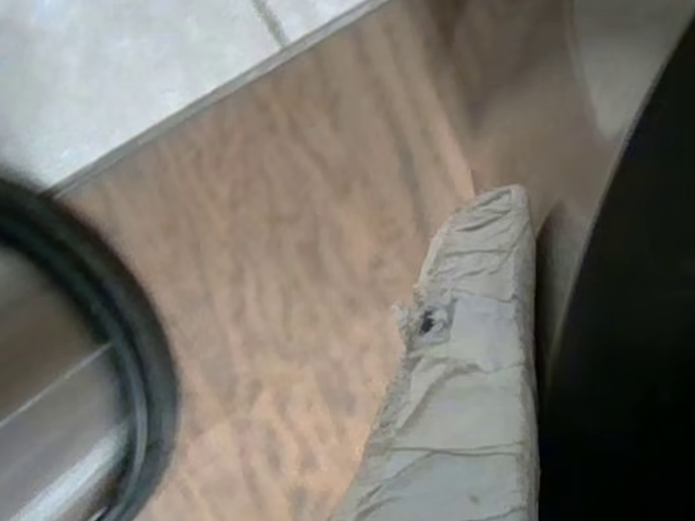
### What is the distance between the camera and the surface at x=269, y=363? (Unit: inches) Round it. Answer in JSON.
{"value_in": 20}

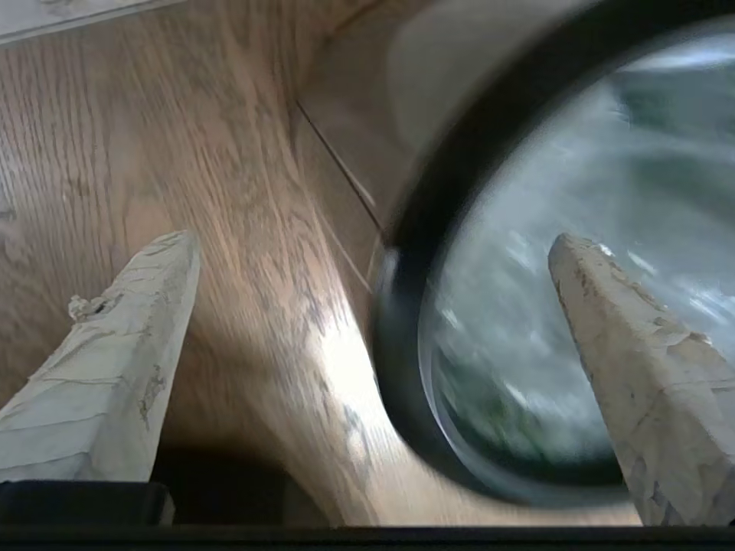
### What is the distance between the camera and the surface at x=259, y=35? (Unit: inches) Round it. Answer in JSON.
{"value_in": 16}

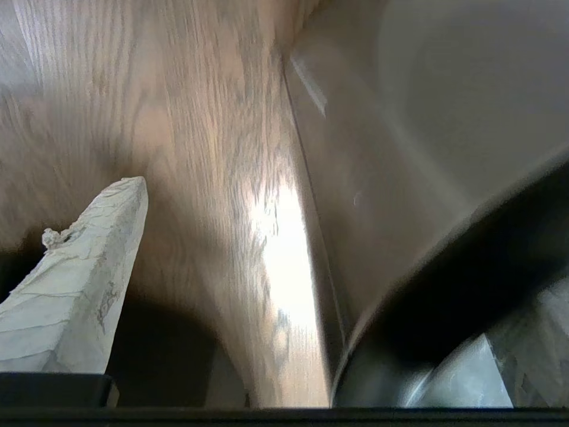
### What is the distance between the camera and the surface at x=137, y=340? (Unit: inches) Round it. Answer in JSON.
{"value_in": 19}

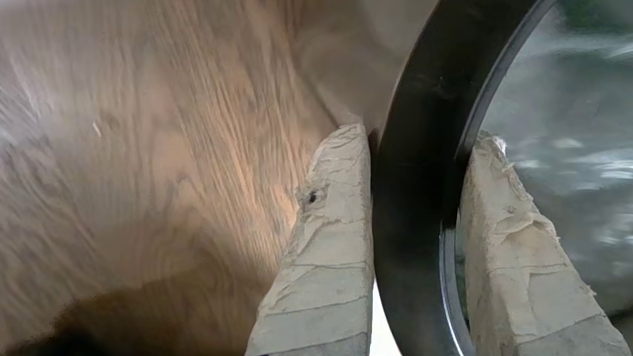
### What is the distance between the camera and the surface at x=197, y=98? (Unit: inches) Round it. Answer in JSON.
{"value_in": 19}

